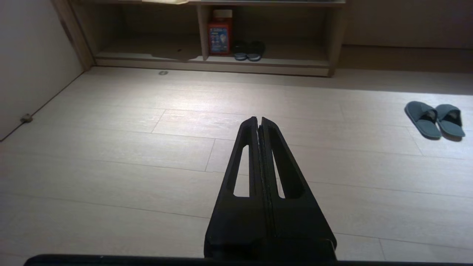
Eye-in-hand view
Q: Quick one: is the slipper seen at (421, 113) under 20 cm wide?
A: yes
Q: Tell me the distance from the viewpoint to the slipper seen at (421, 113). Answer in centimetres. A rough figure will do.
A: 116 cm
